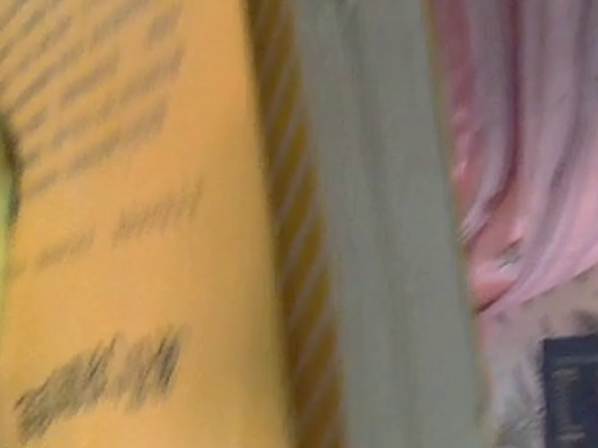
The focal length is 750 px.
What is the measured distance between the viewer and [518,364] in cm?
41.5

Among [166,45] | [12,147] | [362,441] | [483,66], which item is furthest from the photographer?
[483,66]

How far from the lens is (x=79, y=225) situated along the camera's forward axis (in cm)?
15.1

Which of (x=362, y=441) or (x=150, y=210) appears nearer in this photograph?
(x=362, y=441)

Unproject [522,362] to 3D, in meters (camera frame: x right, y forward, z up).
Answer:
(0.125, 0.413, -0.078)

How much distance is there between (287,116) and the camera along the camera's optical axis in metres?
0.101

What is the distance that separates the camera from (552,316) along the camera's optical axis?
38.7 cm

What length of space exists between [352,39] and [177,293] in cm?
4.7

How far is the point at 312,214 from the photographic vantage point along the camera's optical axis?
10.0 cm

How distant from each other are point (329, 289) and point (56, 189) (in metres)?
0.084

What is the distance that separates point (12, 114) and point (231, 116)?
9.5 centimetres

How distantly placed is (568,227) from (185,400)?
0.220m

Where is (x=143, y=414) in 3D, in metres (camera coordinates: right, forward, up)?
(-0.026, 0.132, -0.032)

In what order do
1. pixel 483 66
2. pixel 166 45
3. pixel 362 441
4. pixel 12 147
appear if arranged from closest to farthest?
pixel 362 441, pixel 166 45, pixel 12 147, pixel 483 66

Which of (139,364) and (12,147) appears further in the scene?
(12,147)

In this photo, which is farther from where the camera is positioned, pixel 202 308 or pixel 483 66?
pixel 483 66

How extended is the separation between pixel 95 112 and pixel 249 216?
5.4cm

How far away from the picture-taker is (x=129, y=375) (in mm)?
136

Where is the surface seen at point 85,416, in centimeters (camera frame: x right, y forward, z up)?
(-4.1, 15.3, -3.7)

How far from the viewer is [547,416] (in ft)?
1.165

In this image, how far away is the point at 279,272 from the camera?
0.325 ft

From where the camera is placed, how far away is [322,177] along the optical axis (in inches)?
3.94

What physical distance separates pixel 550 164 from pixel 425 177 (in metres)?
0.187
